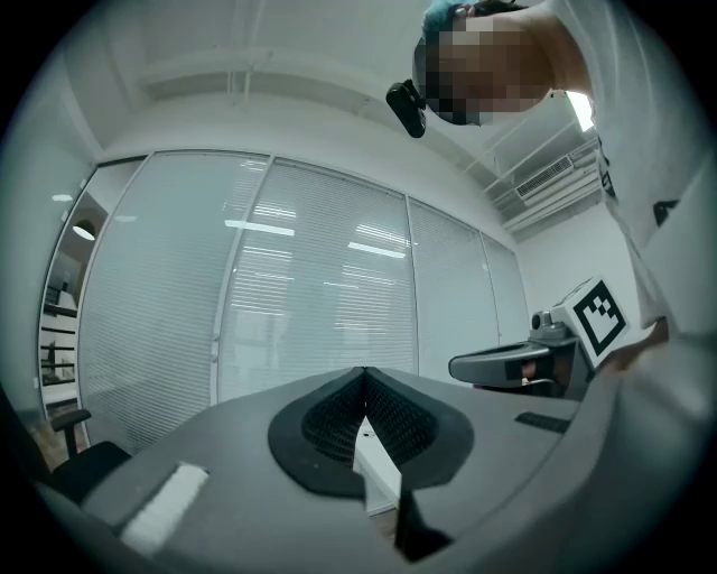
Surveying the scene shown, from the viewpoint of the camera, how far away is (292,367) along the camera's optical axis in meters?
0.722

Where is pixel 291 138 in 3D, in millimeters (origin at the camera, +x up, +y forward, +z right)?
(1157, 1020, -530)

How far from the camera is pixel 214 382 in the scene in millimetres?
547

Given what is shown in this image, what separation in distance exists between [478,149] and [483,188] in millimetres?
799

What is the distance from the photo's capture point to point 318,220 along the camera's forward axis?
951mm

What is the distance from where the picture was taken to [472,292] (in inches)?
52.71

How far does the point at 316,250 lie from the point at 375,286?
1.298 ft

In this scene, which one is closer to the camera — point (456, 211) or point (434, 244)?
point (434, 244)

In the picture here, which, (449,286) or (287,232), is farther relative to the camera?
(449,286)

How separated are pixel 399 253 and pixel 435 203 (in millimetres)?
797

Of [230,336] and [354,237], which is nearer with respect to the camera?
[230,336]

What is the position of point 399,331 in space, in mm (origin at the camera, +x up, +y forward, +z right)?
(-269, 975, 237)

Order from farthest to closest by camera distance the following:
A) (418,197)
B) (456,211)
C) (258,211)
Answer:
(456,211) → (418,197) → (258,211)

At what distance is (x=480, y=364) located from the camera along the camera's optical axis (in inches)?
5.64

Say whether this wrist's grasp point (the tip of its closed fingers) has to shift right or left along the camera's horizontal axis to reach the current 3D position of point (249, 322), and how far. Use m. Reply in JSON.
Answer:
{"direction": "left", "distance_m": 0.518}

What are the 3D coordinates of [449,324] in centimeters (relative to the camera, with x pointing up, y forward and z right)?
(-28.1, 113.7, 65.9)

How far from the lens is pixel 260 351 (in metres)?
0.683

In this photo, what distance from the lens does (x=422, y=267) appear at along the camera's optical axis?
1.165 metres

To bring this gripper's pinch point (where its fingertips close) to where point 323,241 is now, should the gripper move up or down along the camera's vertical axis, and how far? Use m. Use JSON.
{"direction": "up", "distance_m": 0.306}

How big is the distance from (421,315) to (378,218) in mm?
726

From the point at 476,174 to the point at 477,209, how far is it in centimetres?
74.6

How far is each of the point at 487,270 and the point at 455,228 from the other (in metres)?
0.591

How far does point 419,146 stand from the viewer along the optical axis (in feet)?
5.565

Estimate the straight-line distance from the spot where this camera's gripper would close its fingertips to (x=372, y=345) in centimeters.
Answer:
83.1

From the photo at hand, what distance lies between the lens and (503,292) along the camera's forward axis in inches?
62.96

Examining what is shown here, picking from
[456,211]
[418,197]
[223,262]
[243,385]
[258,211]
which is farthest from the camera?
[456,211]

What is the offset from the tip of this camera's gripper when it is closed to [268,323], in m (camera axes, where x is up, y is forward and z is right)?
(-0.121, 0.616, -0.435)
